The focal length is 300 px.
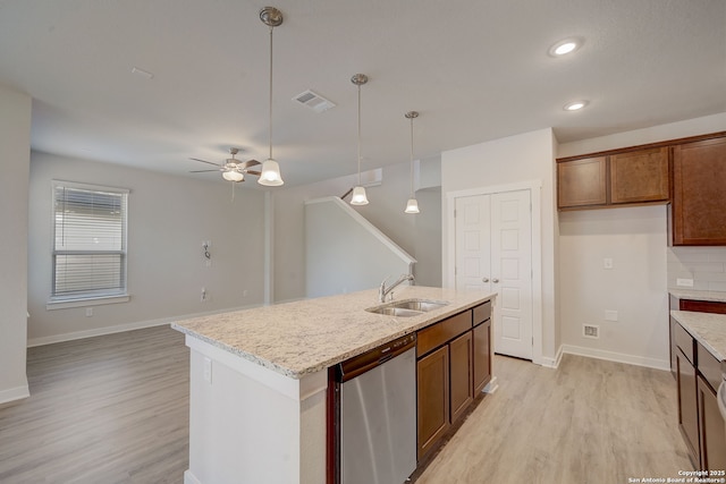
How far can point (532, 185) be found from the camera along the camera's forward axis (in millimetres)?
3561

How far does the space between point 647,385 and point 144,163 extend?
7111mm

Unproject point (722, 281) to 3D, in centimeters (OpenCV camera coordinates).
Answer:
(367, 41, 308)

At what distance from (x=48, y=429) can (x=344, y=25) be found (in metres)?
3.61

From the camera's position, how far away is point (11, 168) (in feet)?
8.87

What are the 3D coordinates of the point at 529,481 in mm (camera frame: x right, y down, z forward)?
(974, 1403, 1767)

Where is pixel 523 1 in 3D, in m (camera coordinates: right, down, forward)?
(0.92, -1.37, 1.72)

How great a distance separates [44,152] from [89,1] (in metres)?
3.96

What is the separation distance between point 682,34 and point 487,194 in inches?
83.2

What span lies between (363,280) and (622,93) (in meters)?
4.81

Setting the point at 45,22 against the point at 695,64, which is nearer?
the point at 45,22

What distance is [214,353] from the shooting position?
1565 mm

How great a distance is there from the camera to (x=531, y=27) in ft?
6.28

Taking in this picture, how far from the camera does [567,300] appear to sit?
3.92 meters

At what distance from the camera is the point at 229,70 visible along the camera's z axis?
2381 millimetres

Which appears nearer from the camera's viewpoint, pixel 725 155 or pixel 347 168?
pixel 725 155

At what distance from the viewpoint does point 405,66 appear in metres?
2.33

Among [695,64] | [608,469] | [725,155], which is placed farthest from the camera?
[725,155]

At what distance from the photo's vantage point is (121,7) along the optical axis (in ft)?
5.73

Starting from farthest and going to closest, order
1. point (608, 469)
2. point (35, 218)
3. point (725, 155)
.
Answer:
point (35, 218) → point (725, 155) → point (608, 469)

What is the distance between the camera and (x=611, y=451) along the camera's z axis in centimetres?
201

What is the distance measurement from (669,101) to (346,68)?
309 cm

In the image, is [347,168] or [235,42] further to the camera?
[347,168]
